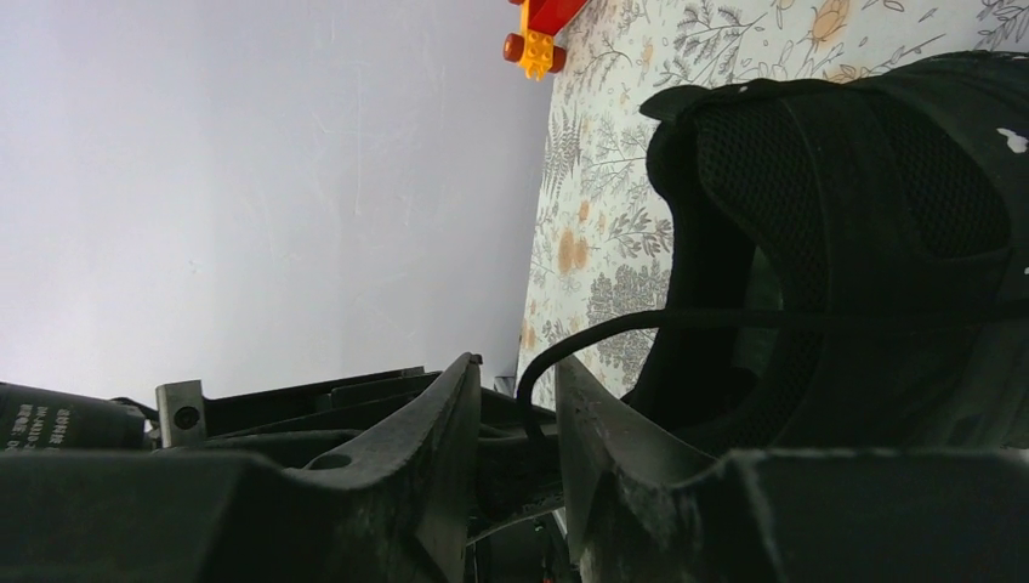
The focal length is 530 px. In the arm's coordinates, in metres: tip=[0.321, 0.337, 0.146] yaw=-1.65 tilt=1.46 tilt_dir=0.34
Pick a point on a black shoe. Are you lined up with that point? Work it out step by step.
Black shoe: pixel (845, 188)
Going straight down, the gripper lands at: (900, 374)
Offset right in the image ≈ 0.065 m, ignoring height (the point only appears left of the landing spot because of the viewpoint)
Offset up in the image ≈ 0.029 m
Image right, in the arm's axes = (cos(yaw), sin(yaw)) = (cos(-1.65), sin(-1.65)) = (-0.079, -0.997)
Image up, in the arm's axes = (-sin(yaw), cos(yaw)) = (0.997, -0.079)
Move = offset right * image right + offset up * image up = 0.065 * (-0.079, -0.997) + 0.029 * (0.997, -0.079) = (0.024, -0.067) m
Target = tip + move = (0.321, 0.337) + (0.024, -0.067) = (0.345, 0.270) m
Distance to move = sqrt(0.024^2 + (-0.067)^2) = 0.071 m
Lined up (within 0.02 m)? 0.071 >= 0.02, so no
